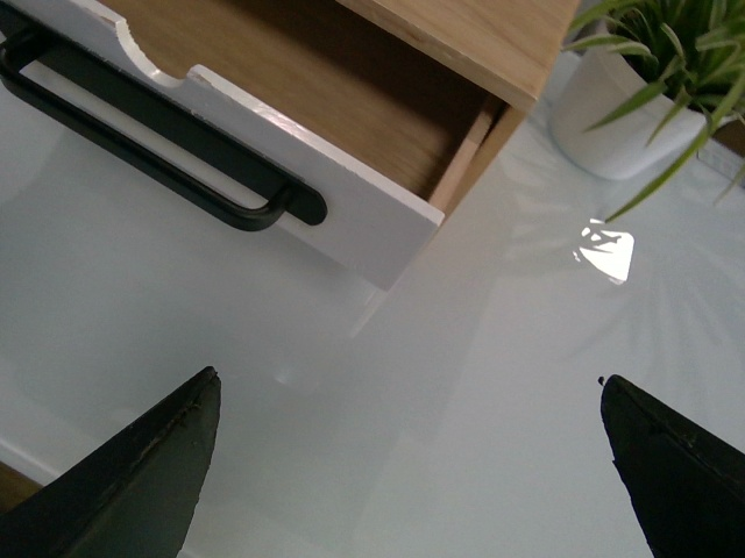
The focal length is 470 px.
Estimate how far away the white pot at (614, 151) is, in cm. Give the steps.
Actual span ≈ 14.0 cm
Edge pixels: (567, 86), (663, 157)
Span in pixels = √((663 − 567)² + (157 − 86)²) = 119 px
Depth = focal length × actual span / span in pixels = 470 × 14.0 / 119 = 55.3 cm
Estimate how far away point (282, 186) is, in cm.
24.2
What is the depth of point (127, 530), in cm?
6.8
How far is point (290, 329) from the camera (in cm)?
39.0
